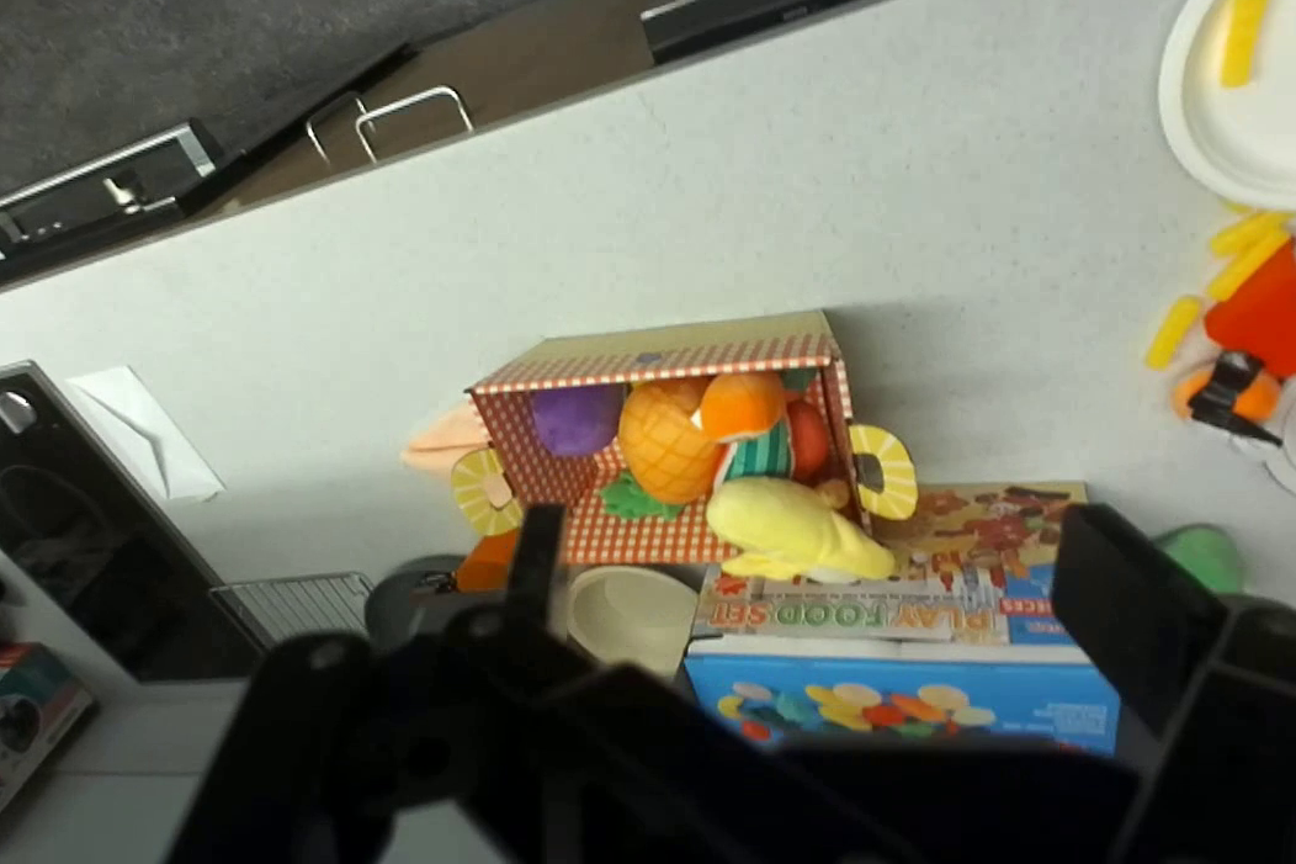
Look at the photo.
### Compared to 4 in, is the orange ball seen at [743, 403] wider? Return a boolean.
False

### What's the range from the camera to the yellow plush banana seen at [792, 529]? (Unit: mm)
604 mm or so.

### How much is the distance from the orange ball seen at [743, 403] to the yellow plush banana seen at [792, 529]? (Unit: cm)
I'd say 9.1 cm.

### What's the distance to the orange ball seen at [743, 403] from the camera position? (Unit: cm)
59.4 cm or so.

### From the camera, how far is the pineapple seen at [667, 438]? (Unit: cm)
It's 63.4 cm away.

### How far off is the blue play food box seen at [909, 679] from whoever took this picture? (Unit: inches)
24.6 in from the camera.

